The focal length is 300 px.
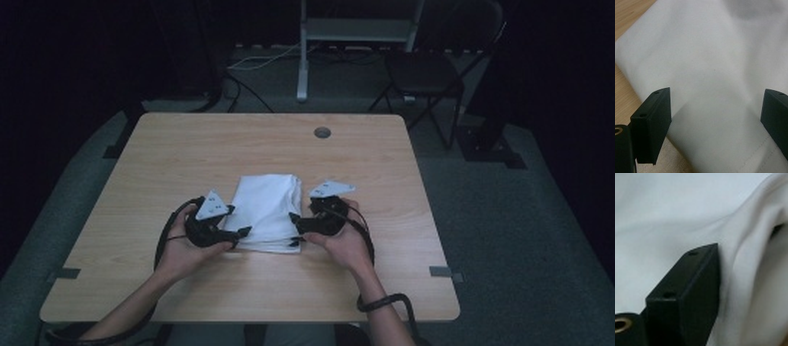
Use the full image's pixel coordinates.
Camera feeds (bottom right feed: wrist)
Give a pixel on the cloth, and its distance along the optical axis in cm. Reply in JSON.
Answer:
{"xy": [713, 198], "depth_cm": 16.9}

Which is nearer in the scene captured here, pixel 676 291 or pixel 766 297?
pixel 676 291

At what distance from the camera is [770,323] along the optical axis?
114 millimetres

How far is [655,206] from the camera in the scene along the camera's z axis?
18.0 centimetres

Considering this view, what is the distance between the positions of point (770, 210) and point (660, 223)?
73 mm

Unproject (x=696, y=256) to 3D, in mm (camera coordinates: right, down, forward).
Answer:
(-1, -1, 92)

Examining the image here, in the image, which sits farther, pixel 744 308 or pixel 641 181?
pixel 641 181

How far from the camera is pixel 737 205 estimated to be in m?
0.16

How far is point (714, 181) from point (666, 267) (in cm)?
6.4

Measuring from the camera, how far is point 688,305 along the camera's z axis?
0.07m

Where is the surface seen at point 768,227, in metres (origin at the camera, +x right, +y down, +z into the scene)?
(0.025, -0.012, 0.111)

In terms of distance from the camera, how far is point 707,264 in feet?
0.29

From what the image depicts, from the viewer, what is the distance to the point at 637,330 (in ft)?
0.23

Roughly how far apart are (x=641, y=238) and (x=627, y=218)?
29 mm

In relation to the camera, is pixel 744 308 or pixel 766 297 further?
pixel 766 297

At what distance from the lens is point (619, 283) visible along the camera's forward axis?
14.4cm

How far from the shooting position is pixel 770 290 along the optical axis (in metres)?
0.12
